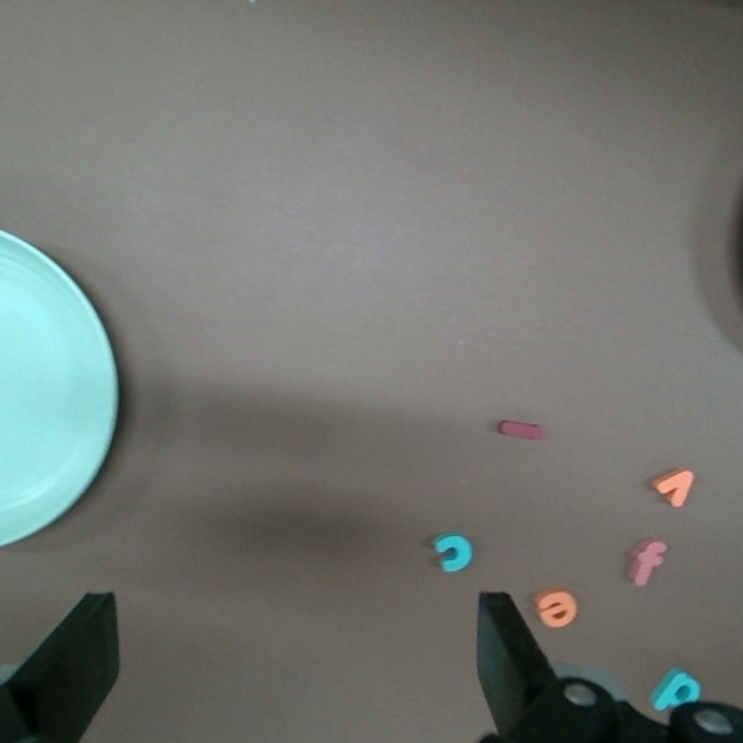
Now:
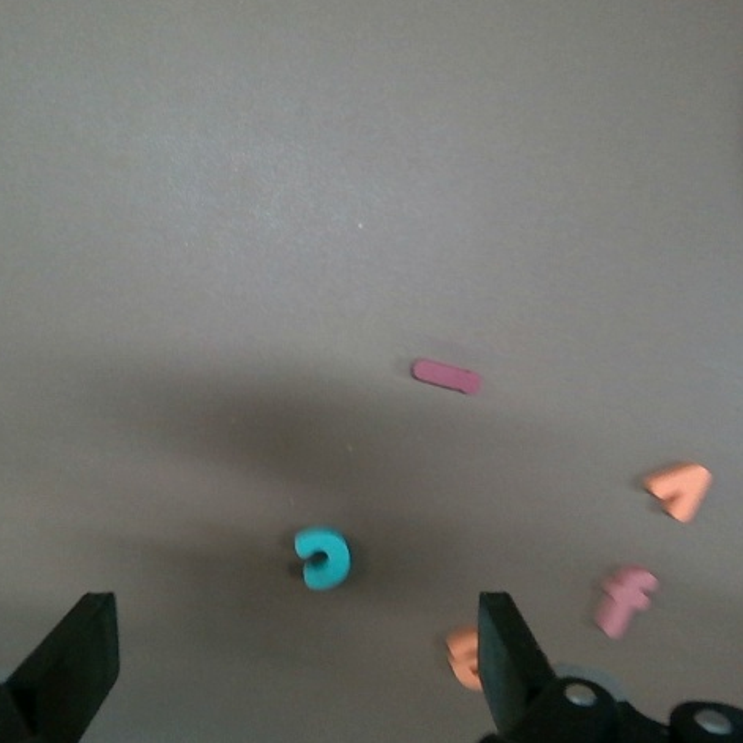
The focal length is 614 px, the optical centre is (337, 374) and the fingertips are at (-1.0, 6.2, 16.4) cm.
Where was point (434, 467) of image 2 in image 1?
[518, 487]
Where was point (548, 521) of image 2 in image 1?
[592, 515]
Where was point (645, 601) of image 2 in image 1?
[660, 560]
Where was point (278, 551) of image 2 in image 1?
[424, 549]
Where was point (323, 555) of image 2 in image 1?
[453, 550]
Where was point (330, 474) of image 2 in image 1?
[454, 497]
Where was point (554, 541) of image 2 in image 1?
[597, 528]
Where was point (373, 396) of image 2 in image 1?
[476, 446]
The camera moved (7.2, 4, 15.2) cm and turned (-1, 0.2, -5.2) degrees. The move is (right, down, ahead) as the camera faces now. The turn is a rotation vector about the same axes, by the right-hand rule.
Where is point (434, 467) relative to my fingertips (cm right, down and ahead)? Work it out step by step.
Match in image 1: (518, 487)
Lens distortion: small
Corrected for the turn = (518, 487) rotated by (1, -0.2, 5.2) degrees = (505, 492)
Parallax in x = 505 − 434 = 71 px
Pixels from centre = 505 − 337 = 168 px
Depth = (focal length × move right − pixels from centre × move ahead) / parallax = (614 × 7.2 − 168 × 15.2) / 71 = (4420.8 − 2553.6) / 71 = 1867.2 / 71 = 26.3 cm
Right of the camera = (x − centre x) × depth / focal length = (434 − 337) × 26.3 / 614 = 4.2 cm
Down from the camera = (y − centre y) × depth / focal length = (467 − 374) × 26.3 / 614 = 4.0 cm
From the fingertips = (right, down, depth) − fingertips = (4.2, 4.0, 26.3) − (-1.0, 6.2, 16.4) = (5.2, -2.2, 9.9) cm
Between the fingers? no
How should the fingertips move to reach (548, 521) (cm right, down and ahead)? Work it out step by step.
Match in image 1: (592, 515)
Lens distortion: small, but there's too little parallax to triangulate reliably
Depth by eye ≈ 27.1 cm
Right of the camera = (x − centre x) × depth / focal length = (548 − 337) × 27.1 / 614 = 9.3 cm
Down from the camera = (y − centre y) × depth / focal length = (521 − 374) × 27.1 / 614 = 6.5 cm
From the fingertips = (right, down, depth) − fingertips = (9.3, 6.5, 27.1) − (-1.0, 6.2, 16.4) = (10.3, 0.3, 10.7) cm
Between the fingers? no
